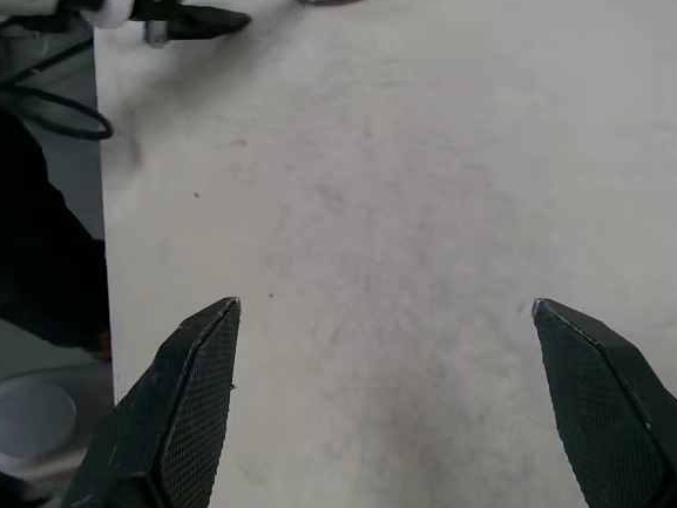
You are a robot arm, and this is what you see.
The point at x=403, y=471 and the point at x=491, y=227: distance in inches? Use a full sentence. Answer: The actual distance between the point at x=403, y=471 and the point at x=491, y=227 is close to 4.0 in.
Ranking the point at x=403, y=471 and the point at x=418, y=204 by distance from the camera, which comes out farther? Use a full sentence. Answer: Ranking the point at x=403, y=471 and the point at x=418, y=204 by depth, the farther comes out as the point at x=418, y=204.
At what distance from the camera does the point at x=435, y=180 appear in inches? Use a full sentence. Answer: From where the picture was taken, the point at x=435, y=180 is about 8.4 in away.
